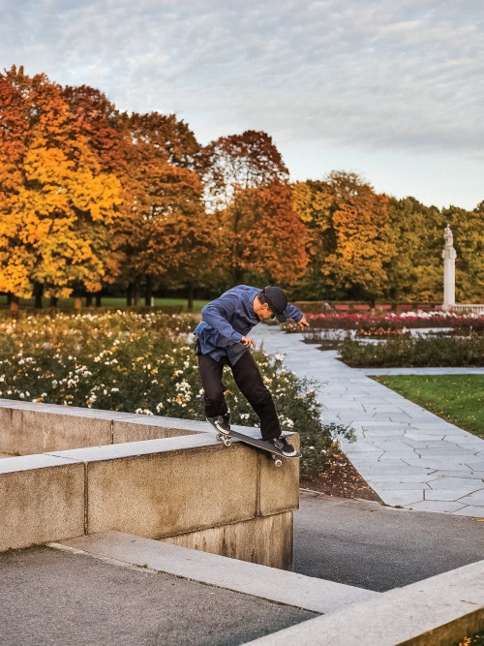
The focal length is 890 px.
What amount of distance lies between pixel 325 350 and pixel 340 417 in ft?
41.8

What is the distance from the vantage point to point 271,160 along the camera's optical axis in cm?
4891

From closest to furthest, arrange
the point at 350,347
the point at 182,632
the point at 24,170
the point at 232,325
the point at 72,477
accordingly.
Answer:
the point at 182,632, the point at 72,477, the point at 232,325, the point at 350,347, the point at 24,170

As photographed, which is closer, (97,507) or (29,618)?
(29,618)

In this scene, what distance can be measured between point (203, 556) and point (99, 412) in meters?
2.86

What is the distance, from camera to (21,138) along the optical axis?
34750 mm

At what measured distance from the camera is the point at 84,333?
18281mm

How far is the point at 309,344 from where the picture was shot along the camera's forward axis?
28094mm

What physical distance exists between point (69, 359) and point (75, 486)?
26.2ft

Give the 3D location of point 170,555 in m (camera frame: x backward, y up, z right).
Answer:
(-5.12, -1.34, -0.41)

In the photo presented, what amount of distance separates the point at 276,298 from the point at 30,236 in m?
28.6

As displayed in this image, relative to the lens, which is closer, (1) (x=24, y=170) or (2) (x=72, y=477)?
(2) (x=72, y=477)

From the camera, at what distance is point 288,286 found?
6425 cm

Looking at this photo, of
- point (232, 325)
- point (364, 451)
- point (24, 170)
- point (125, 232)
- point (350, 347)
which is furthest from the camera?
point (125, 232)

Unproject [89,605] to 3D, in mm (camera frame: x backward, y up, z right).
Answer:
(-4199, -1334, -720)

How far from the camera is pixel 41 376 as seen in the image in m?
12.0

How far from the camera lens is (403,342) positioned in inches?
878

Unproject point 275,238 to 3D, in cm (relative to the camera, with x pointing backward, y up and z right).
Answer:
(-4859, 460, 182)

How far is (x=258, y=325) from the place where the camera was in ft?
139

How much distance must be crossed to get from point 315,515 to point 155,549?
289 centimetres

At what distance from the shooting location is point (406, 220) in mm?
67062

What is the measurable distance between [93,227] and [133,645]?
33054mm

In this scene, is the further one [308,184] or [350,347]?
[308,184]
